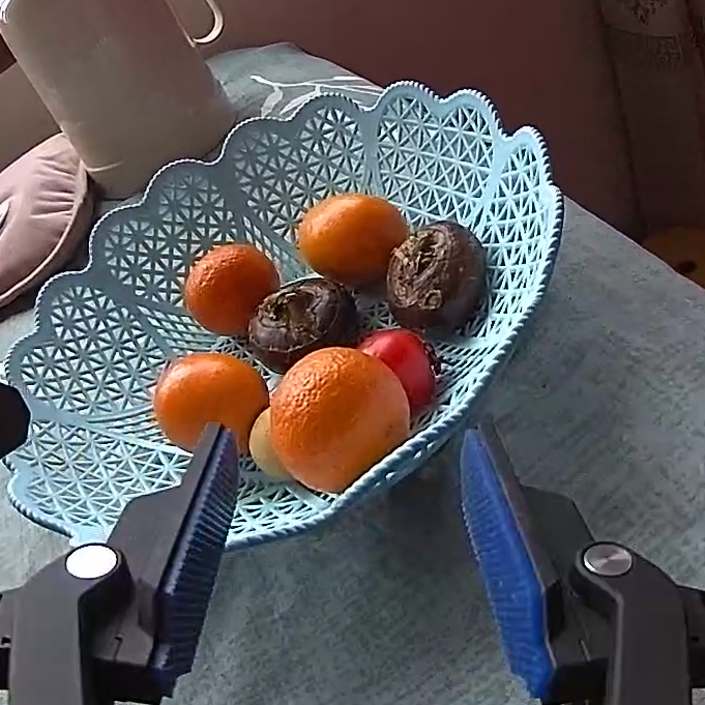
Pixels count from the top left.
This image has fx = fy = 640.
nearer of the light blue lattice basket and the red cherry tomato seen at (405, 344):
The red cherry tomato.
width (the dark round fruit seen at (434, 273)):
3 centimeters.
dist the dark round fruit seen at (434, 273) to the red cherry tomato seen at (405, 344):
3 centimeters.
